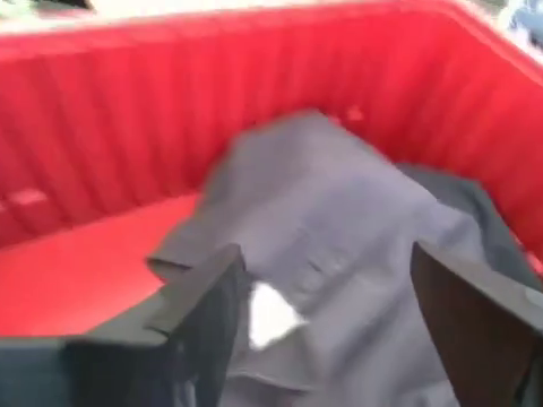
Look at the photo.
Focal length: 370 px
> From the camera's point of view, how much farther is the spot at pixel column 279, row 277 than the spot at pixel column 230, row 252 (centimeters)? Digits only.
12.9
> From the camera's point of view, how much farther is the spot at pixel column 373, row 110 than the spot at pixel column 450, row 327 (centimeters)? Digits only.
25.5
> From the camera's point of view, how much farther is the spot at pixel column 290, row 112 than the spot at pixel column 256, row 67 (centimeters)? Digits only.
4.7
> Tell me the distance from the camera to the spot at pixel column 520, row 269. Measure in centimeters. Digits only.
23.7
